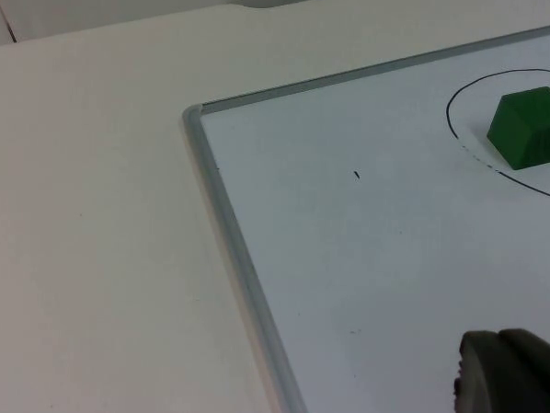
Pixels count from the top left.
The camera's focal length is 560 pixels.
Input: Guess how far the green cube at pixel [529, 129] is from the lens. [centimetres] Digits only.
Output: 48.8
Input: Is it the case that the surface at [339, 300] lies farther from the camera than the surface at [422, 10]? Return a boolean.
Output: false
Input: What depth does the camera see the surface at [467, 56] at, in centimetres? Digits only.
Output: 64.1
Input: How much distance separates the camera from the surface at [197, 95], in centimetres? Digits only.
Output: 61.3
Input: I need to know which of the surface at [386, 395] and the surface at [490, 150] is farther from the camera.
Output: surface at [490, 150]
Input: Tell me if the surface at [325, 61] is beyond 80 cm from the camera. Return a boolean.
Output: false
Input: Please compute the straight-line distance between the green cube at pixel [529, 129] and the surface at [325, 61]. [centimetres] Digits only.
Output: 24.9
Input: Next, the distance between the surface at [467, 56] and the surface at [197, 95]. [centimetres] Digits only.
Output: 30.5
